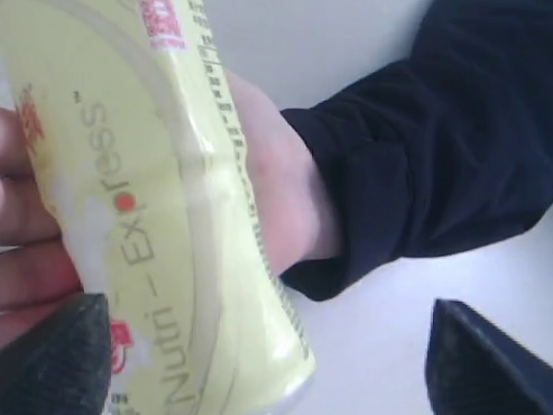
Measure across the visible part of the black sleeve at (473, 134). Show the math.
Actual span ~ 12.3 cm
Edge pixels: (411, 55), (539, 218)
Span in the image = sqrt((539 - 411)**2 + (218 - 55)**2) = 207 px
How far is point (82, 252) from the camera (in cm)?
14.7
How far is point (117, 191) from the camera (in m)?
0.141
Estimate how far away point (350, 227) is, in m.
0.239
